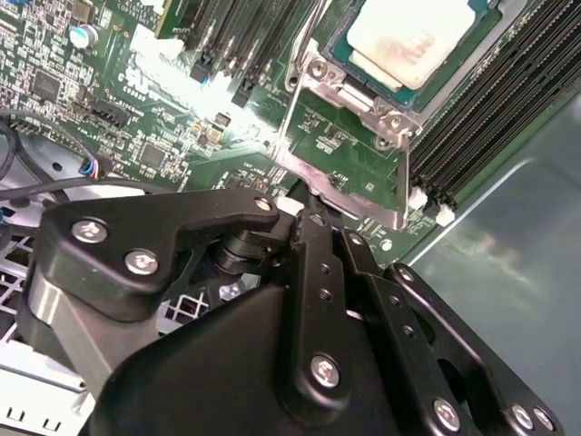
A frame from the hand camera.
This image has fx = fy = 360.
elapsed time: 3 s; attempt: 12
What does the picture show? A black gripper is positioned over a green computer motherboard near its processor socket.
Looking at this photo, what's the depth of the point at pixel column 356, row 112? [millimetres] 178
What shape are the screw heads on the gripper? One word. Round
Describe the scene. A black mechanical gripper with visible screws reaches over a green circuit board. The board has a processor socket with a metal frame and long black slots beside it. Some cables are at the left, and a smooth grey surface is at the right.
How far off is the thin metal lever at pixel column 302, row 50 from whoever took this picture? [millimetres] 162
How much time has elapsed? 3 seconds have elapsed.
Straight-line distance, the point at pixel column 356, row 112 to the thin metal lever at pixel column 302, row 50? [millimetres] 39
